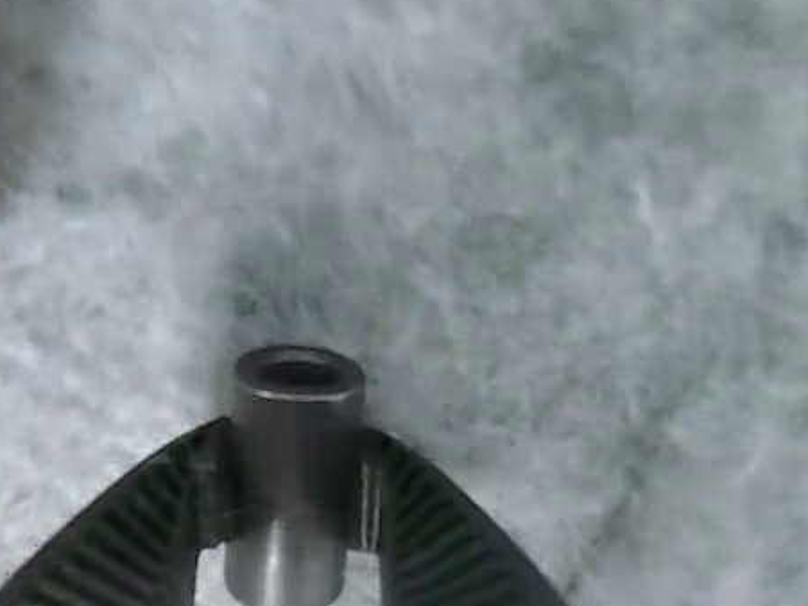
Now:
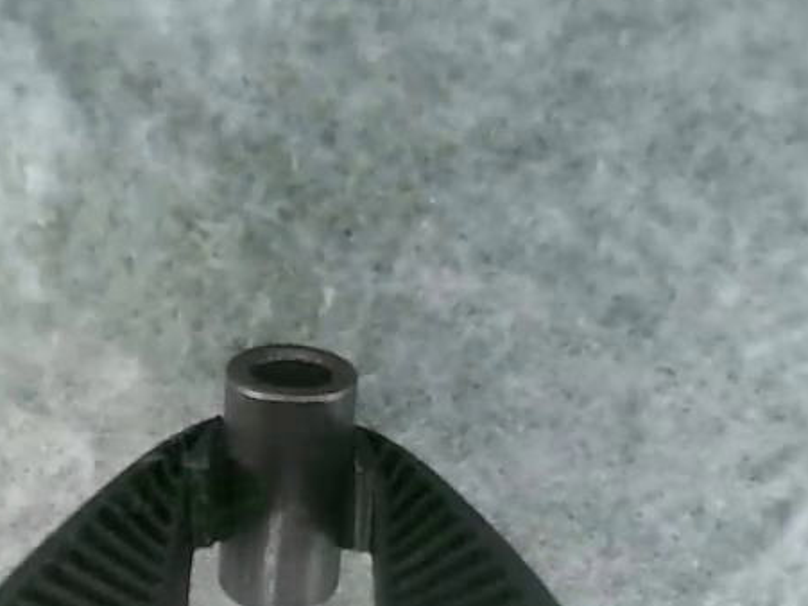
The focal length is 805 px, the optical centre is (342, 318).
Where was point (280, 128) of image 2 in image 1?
out of view
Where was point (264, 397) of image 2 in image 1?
moved
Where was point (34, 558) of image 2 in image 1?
on the gripper
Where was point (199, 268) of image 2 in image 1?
out of view
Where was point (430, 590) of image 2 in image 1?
on the gripper
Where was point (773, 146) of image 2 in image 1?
out of view
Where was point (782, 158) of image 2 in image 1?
out of view
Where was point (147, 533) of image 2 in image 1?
on the gripper
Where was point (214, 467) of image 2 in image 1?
on the gripper
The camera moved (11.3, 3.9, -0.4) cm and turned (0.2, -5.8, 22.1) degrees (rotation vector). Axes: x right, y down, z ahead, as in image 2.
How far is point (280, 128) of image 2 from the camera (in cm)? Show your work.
In image 1: out of view, so can't triangulate
Estimated depth: about 12.1 cm
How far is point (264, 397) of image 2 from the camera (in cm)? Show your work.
In image 1: it moved, so can't triangulate
Estimated depth: about 10.8 cm
